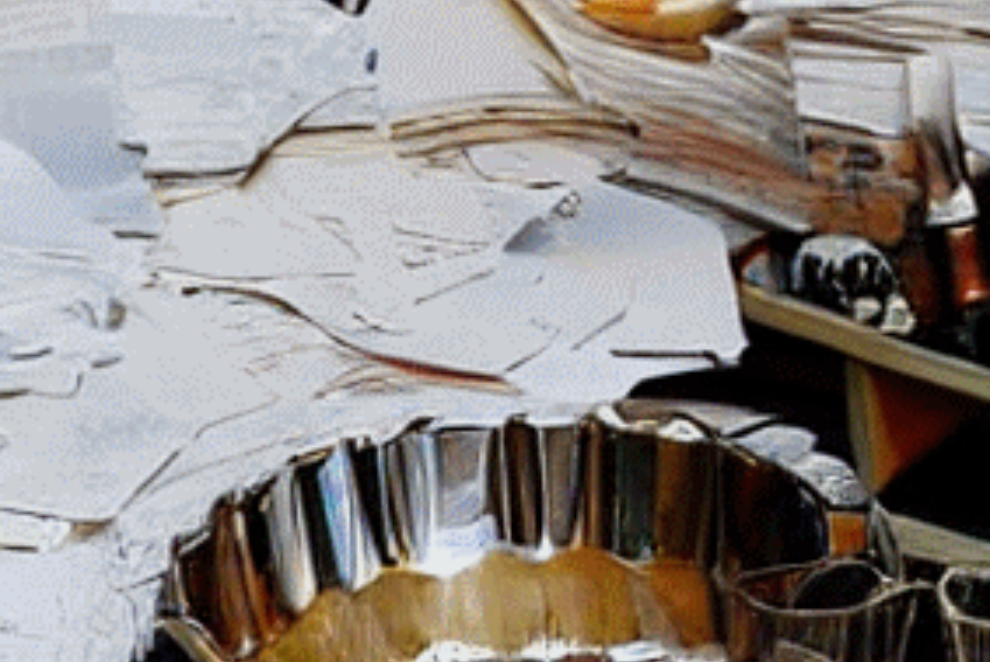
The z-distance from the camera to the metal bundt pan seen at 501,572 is 1.78 m.
